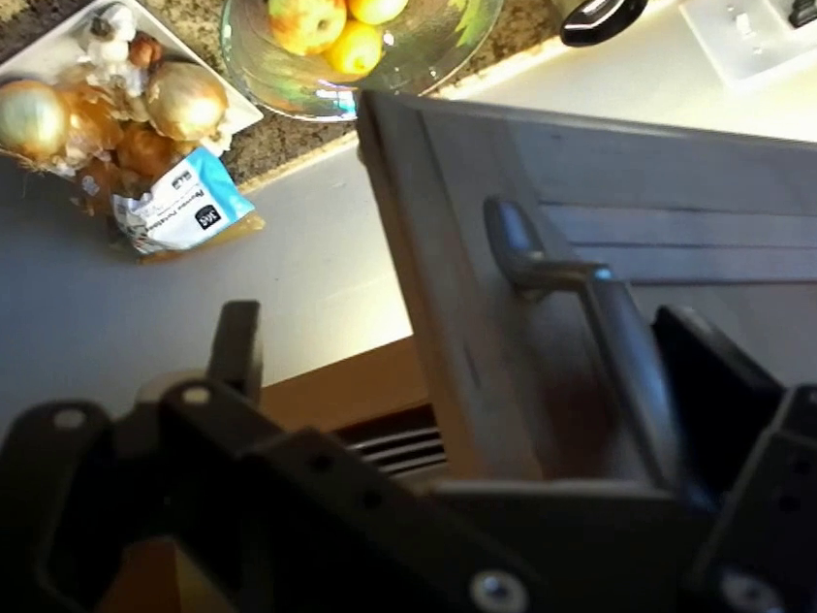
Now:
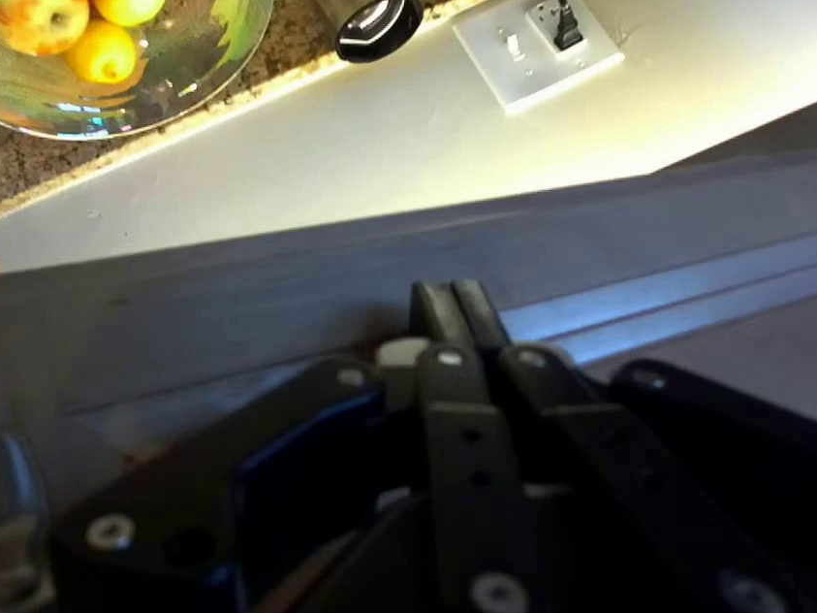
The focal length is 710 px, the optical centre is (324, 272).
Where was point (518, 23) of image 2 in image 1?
[750, 0]
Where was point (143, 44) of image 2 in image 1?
[388, 39]
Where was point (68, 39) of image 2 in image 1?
[329, 40]
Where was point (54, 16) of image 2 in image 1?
[320, 23]
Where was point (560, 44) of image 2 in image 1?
[795, 21]
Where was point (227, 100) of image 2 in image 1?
[456, 83]
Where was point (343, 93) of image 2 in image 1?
[565, 74]
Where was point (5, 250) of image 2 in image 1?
[269, 212]
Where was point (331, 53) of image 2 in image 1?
[555, 38]
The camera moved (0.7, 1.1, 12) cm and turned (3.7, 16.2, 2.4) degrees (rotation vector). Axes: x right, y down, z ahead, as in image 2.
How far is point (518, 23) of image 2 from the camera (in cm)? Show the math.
In image 1: (750, 0)
Lens distortion: small
With the camera's turn undone = (750, 0) rotated by (-3.7, -16.2, -2.4) degrees = (496, 67)
Shift in y = 67 - 23 = 44 px
Pixels from centre = 67 - 272 = -205 px
Depth = (focal length * move down - pixels from centre * move ahead) / shift = (710 * 1.1 - (-205) * 12) / 44 = (781 - (-2460)) / 44 = 3241 / 44 = 73.7 cm
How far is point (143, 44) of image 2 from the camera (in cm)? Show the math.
In image 1: (388, 39)
Lens distortion: small
With the camera's turn undone = (388, 39) rotated by (-3.7, -16.2, -2.4) degrees = (177, 87)
Shift in y = 87 - 44 = 43 px
Pixels from centre = 87 - 272 = -185 px
Depth = (focal length * move down - pixels from centre * move ahead) / shift = (710 * 1.1 - (-185) * 12) / 43 = (781 - (-2220)) / 43 = 3001 / 43 = 69.8 cm
